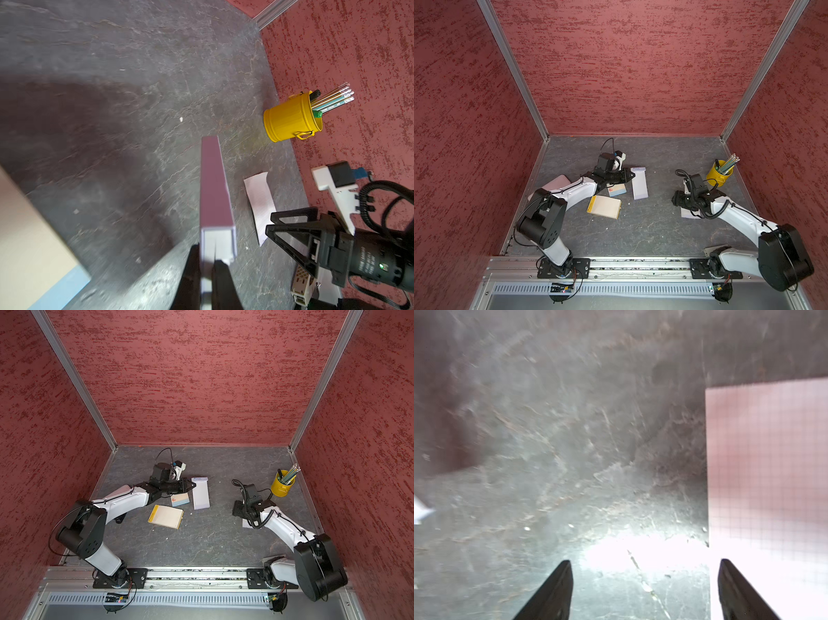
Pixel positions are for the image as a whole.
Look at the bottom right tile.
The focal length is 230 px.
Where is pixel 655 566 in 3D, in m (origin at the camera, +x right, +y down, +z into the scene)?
(0.022, 0.057, 0.147)

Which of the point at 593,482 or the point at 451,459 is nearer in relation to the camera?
the point at 593,482

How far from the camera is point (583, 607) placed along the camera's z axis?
6.88 inches

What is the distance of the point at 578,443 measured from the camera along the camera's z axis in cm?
15.5

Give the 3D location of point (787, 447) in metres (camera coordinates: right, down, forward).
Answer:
(0.082, -0.008, 0.108)

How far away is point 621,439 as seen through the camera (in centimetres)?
14.3

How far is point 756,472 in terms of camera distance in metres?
0.115

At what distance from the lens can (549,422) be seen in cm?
16.1

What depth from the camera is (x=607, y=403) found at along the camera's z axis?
14.2 cm

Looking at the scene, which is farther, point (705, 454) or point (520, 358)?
point (520, 358)

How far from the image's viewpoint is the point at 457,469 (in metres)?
0.202

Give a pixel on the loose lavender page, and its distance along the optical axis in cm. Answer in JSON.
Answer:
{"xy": [817, 509], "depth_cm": 10.6}

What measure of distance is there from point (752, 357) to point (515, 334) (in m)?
0.151

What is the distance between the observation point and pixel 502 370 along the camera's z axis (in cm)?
16.9

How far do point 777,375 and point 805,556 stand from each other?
8.5 centimetres

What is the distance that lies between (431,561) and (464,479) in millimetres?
88

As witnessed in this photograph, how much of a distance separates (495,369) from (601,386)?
8.6 cm
